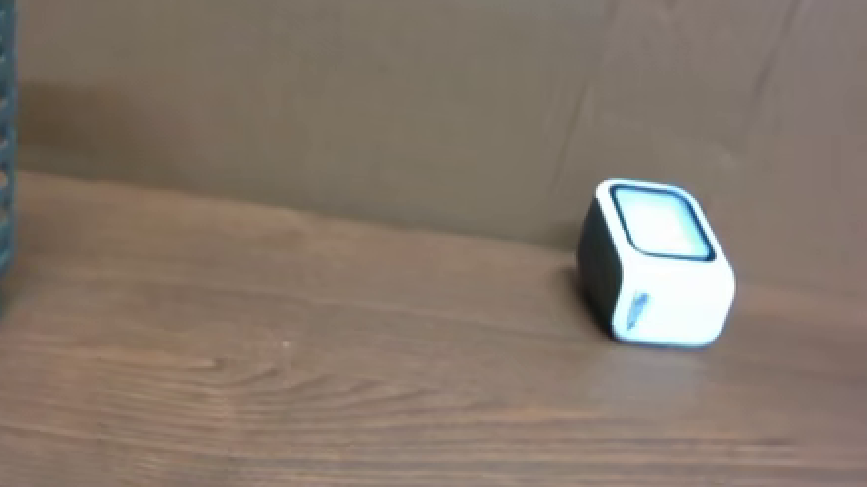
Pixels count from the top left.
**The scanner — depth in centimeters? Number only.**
46.6

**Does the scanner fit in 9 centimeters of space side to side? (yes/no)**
No

